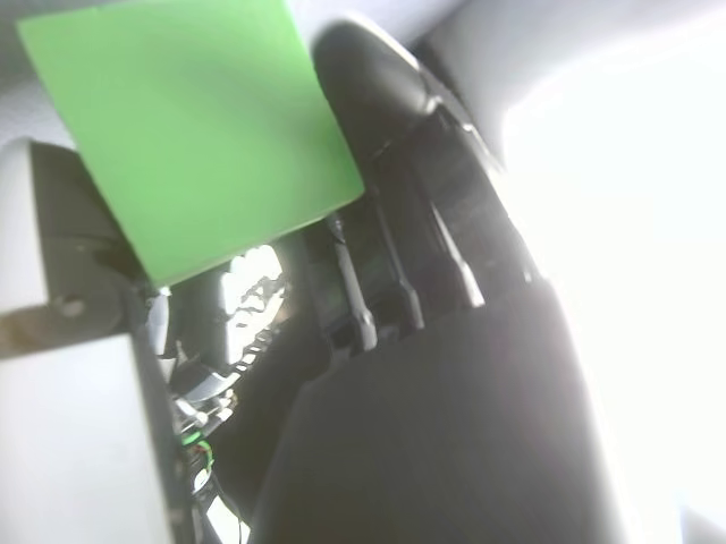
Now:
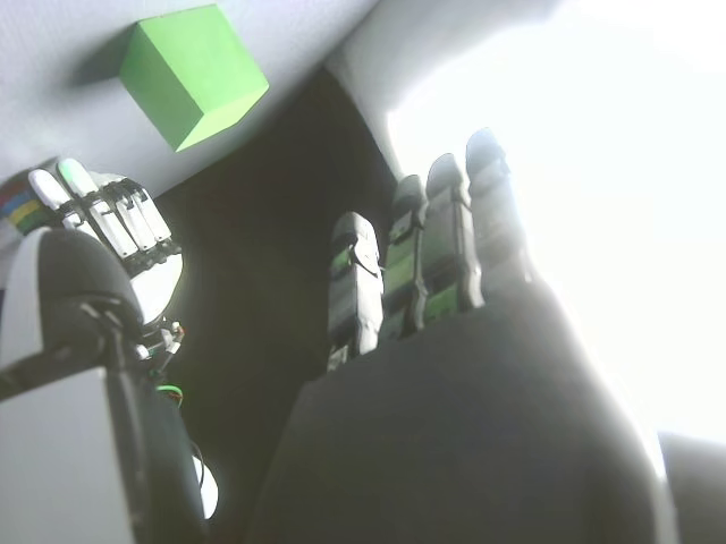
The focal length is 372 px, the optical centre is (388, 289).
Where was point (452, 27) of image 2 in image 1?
out of view
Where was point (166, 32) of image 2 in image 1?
out of view
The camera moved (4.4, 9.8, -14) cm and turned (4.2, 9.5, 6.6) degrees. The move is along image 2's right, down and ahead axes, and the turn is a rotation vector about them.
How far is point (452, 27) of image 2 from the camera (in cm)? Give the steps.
In image 1: out of view, so can't triangulate
Depth by eye ≈ 43.3 cm
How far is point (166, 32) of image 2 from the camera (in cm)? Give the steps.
In image 1: out of view, so can't triangulate
Depth by eye ≈ 20.9 cm
